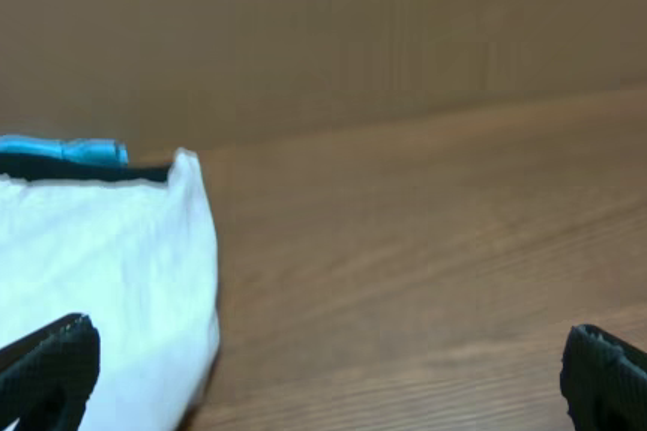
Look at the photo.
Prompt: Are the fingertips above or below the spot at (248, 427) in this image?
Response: above

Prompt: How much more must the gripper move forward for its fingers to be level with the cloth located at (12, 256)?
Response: 0.255 m

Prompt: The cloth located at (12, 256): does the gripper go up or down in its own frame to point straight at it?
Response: down

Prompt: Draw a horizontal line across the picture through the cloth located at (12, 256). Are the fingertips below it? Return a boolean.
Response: true

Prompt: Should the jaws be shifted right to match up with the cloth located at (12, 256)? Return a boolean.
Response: false

